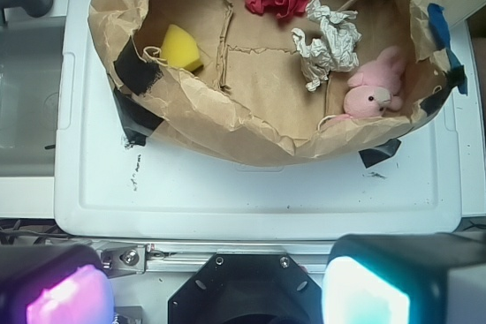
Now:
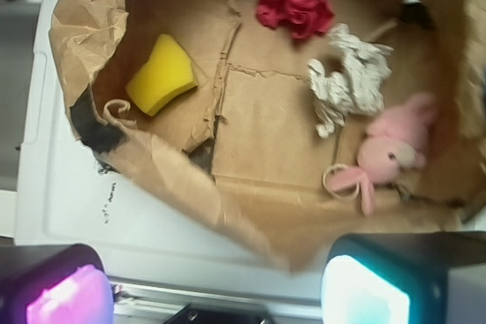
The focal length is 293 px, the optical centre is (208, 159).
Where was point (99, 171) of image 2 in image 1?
[125, 146]
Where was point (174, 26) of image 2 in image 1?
[179, 21]
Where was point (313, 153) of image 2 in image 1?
[306, 110]
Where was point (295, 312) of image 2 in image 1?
[310, 252]
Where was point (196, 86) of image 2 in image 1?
[202, 65]
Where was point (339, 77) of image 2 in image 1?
[318, 41]
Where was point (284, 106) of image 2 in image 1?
[277, 74]
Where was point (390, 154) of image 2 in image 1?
[369, 97]
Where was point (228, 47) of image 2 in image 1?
[225, 31]
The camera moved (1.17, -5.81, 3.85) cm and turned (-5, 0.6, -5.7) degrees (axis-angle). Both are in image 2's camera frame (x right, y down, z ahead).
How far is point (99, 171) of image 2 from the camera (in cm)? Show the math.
Same point in image 1: (125, 146)
Lens distortion: small
With the camera's turn undone = (125, 146) rotated by (5, -0.6, 5.7) degrees = (124, 112)
Parallax in y = 112 - 171 = -59 px
Pixels from centre = 112 - 159 = -47 px
Depth = (focal length * move down - pixels from centre * move ahead) / parallax = (293 * (-5.81) - (-47) * 3.85) / (-59) = (-1702.33 - (-180.95)) / (-59) = -1521.38 / (-59) = 25.8 cm
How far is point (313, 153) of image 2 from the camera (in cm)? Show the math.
Same point in image 1: (306, 110)
Lens distortion: small
With the camera's turn undone = (306, 110) rotated by (5, -0.6, 5.7) degrees = (310, 94)
Parallax in y = 94 - 153 = -59 px
Pixels from centre = 94 - 159 = -65 px
Depth = (focal length * move down - pixels from centre * move ahead) / parallax = (293 * (-5.81) - (-65) * 3.85) / (-59) = (-1702.33 - (-250.25)) / (-59) = -1452.08 / (-59) = 24.6 cm
